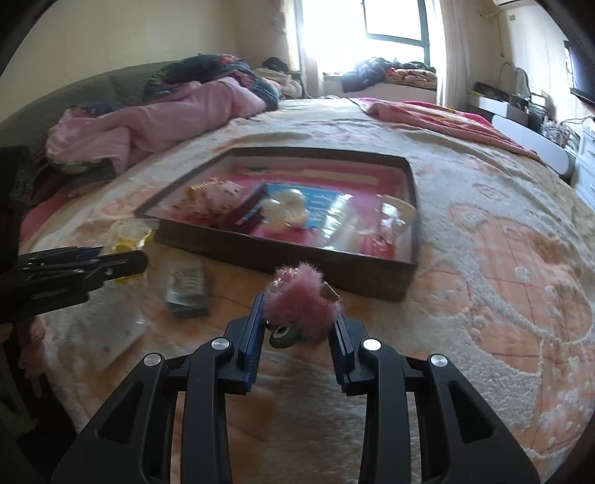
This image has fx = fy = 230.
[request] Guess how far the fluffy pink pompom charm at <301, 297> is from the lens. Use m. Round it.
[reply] 0.09 meters.
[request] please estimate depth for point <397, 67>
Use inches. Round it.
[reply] 77 inches.
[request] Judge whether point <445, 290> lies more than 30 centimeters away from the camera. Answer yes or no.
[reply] No.
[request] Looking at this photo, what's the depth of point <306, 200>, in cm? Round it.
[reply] 27 centimeters.
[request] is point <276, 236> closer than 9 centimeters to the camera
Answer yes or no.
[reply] No.
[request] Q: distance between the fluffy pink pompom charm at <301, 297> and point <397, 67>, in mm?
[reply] 3118 millimeters.
